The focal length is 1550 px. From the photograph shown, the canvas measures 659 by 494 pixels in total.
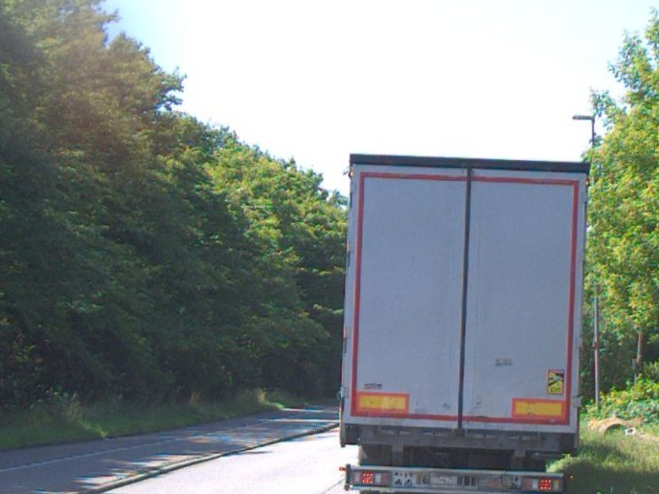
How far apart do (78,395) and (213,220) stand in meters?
24.8

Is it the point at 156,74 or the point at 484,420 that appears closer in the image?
the point at 484,420

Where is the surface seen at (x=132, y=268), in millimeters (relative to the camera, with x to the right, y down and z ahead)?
(-6208, 666, 49038)

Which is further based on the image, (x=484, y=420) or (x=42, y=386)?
(x=42, y=386)

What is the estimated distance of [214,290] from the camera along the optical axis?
58.7 m

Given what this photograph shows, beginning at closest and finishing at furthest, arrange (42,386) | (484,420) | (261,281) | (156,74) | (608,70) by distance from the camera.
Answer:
(484,420) < (608,70) < (42,386) < (156,74) < (261,281)

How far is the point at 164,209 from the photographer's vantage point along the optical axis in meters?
55.5

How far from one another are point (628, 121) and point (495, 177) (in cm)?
2139

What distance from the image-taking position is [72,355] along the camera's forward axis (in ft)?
166

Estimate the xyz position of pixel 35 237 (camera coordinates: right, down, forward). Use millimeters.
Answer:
(-7553, -209, 40270)

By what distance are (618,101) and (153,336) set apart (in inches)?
906

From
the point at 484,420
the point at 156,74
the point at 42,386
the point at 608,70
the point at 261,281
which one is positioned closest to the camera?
the point at 484,420

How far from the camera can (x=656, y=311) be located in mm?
34545

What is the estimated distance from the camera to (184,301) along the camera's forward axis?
58865 mm

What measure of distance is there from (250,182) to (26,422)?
40062 mm

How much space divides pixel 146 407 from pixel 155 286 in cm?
1006

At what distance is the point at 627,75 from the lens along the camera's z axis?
1446 inches

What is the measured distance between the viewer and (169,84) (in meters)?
67.2

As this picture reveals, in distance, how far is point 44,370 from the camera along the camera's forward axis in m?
49.8

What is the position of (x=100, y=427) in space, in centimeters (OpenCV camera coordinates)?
(-609, 456, 4096)

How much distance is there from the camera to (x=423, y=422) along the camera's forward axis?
1598cm

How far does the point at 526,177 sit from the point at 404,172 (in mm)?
1265

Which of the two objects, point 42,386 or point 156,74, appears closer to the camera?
point 42,386
